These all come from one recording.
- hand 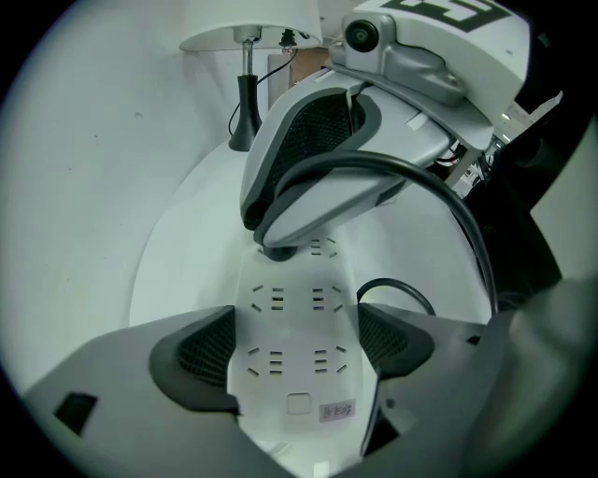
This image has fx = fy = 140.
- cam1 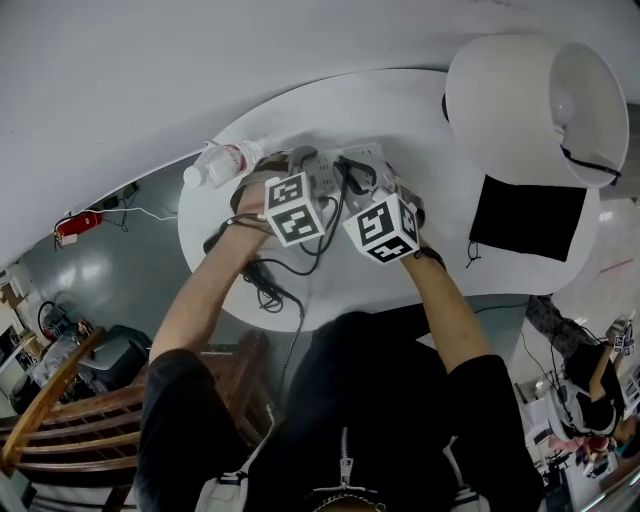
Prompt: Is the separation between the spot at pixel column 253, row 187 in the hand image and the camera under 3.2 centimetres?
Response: no

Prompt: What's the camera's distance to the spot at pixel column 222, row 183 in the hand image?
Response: Its depth is about 19.4 centimetres.

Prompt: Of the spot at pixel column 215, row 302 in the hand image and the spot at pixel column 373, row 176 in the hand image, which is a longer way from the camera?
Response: The spot at pixel column 215, row 302 in the hand image is farther.

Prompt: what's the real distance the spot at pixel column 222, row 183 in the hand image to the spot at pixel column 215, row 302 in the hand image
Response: I'd say 17.2 centimetres.

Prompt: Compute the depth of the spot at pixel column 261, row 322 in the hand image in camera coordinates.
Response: It's about 9.2 centimetres away.

